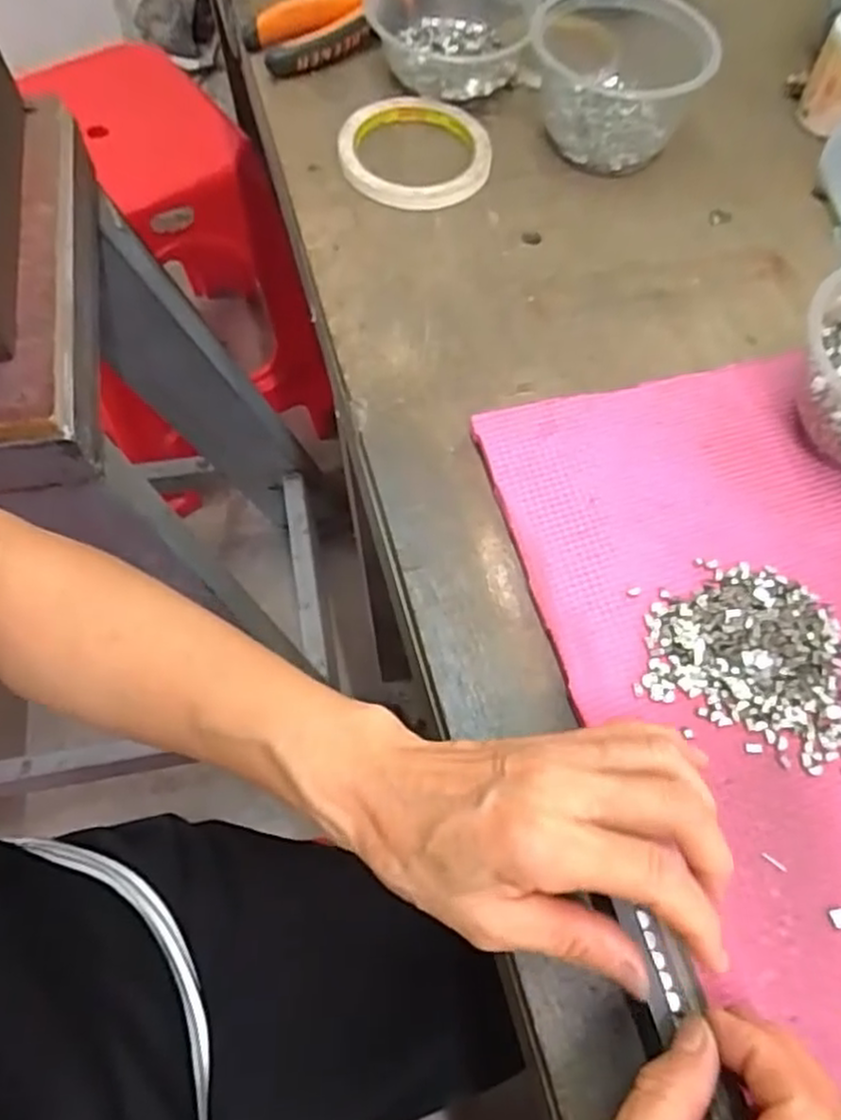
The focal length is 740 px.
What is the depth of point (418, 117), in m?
0.478
